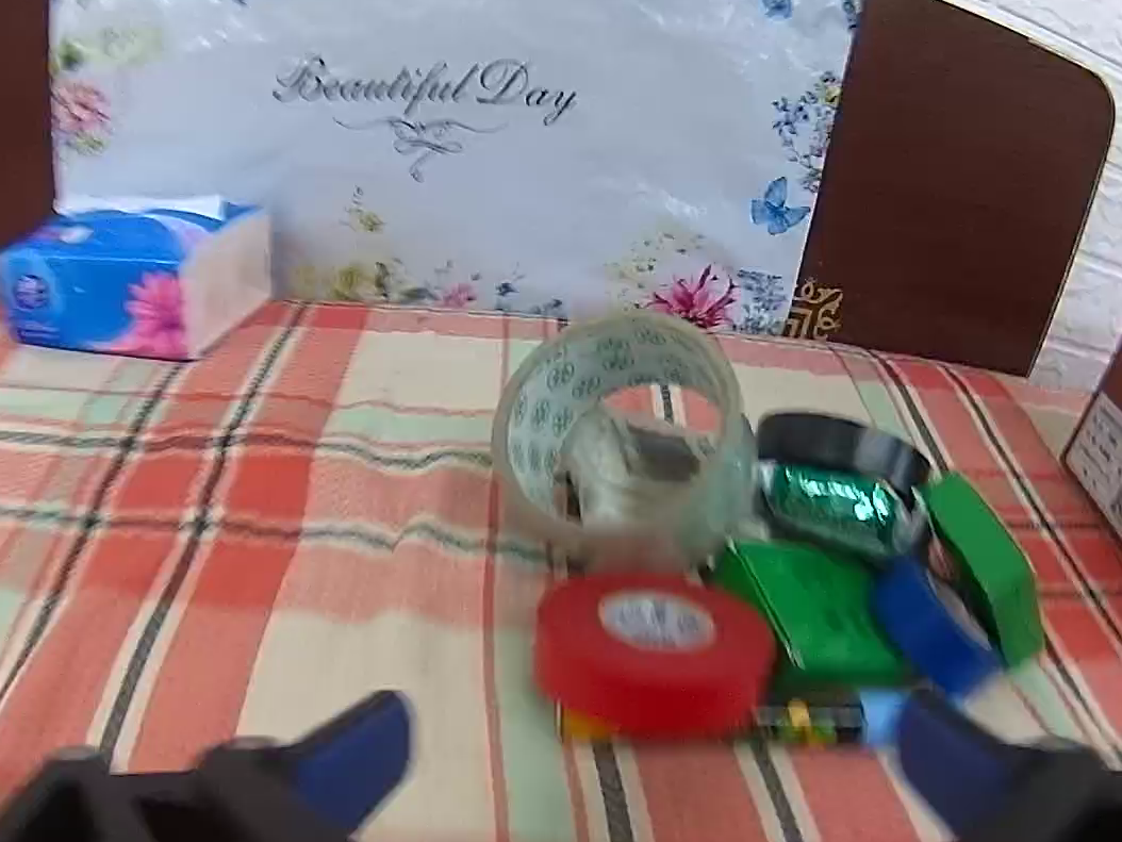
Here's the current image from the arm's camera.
[request] To slide the blue tape roll at (912, 613) toward the centre of the photo, which side of it should I push, left or right?
[reply] right
[request] If a visual-servo error is the black tape roll at (793, 435)'s pixel position minus the tissue pack at (149, 282)'s, does the x part of that error point right or left?
[reply] right
[request] After mirroring the image left-to-right, which would appear higher, the blue tape roll at (912, 613) or the black tape roll at (793, 435)?
[reply] the black tape roll
[request] In a y-up frame laid over the photo, is the y component of the offset vector from the black tape roll at (793, 435) toward the tissue pack at (149, 282) positive or negative?
[reply] positive
[request] If a printer prints this photo starting from its top edge, which of the tissue pack at (149, 282) or the blue tape roll at (912, 613) gets printed first?
[reply] the tissue pack
